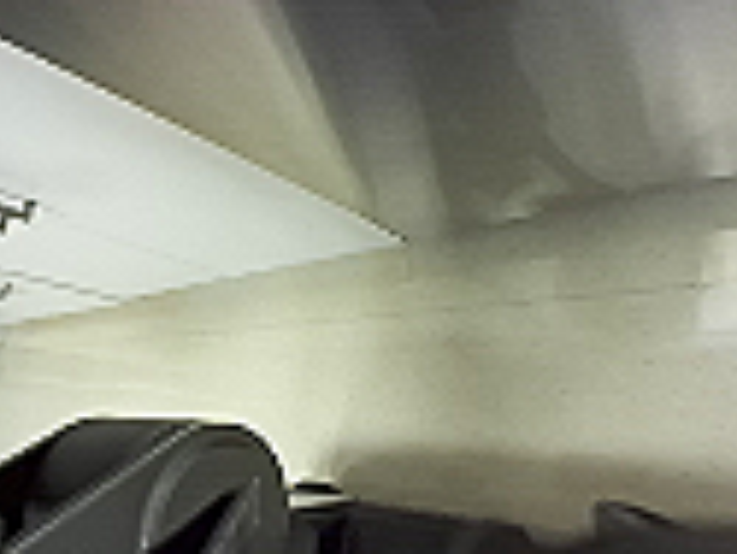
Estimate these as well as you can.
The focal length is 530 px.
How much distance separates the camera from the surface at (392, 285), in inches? 39.9 in
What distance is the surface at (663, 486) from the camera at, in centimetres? 68.5 cm
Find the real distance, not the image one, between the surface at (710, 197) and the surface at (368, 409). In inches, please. 24.6 in
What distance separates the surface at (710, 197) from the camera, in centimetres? 74.0 cm
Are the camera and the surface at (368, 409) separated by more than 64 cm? yes
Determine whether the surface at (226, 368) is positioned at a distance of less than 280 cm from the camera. yes
